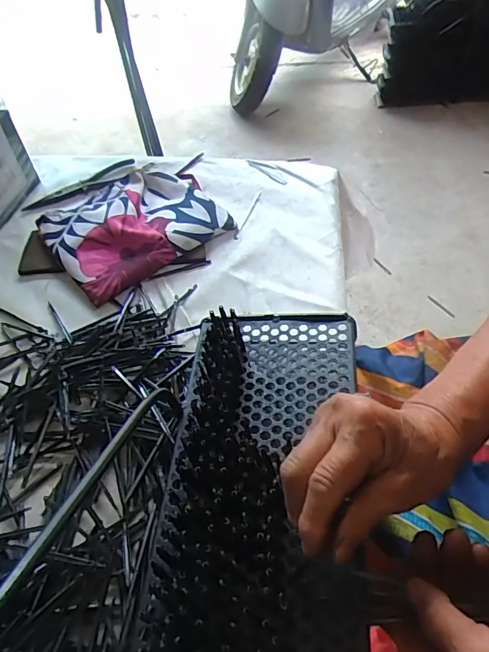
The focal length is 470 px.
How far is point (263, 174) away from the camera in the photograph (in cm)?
75.4

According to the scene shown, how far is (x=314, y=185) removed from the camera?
2.388ft

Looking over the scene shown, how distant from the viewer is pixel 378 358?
0.517 metres

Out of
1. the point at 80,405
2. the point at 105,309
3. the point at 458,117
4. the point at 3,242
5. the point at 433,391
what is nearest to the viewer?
the point at 433,391

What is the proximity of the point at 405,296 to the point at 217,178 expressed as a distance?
76.1 cm

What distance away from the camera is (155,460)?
0.433m

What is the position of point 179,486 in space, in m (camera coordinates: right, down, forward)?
(-0.048, 0.119, 0.346)

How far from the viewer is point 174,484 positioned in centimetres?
34.8

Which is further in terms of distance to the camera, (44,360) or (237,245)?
(237,245)

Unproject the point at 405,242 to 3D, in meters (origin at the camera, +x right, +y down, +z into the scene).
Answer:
(0.501, -0.259, 1.452)

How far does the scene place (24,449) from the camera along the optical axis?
0.467 metres

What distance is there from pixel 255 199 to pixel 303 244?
128 millimetres

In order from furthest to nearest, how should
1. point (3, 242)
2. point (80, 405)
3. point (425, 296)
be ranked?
point (425, 296)
point (3, 242)
point (80, 405)

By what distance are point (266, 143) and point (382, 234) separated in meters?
0.875

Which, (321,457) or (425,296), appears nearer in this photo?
(321,457)

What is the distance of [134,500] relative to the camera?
41.6 centimetres

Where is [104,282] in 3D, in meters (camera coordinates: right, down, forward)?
(-0.179, -0.055, 0.594)

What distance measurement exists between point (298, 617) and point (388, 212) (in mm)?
1482

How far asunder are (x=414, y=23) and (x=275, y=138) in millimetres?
699

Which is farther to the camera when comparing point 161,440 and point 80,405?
point 80,405

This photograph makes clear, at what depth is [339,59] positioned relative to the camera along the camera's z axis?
248.7cm

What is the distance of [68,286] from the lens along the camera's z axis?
621mm

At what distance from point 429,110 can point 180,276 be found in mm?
1836
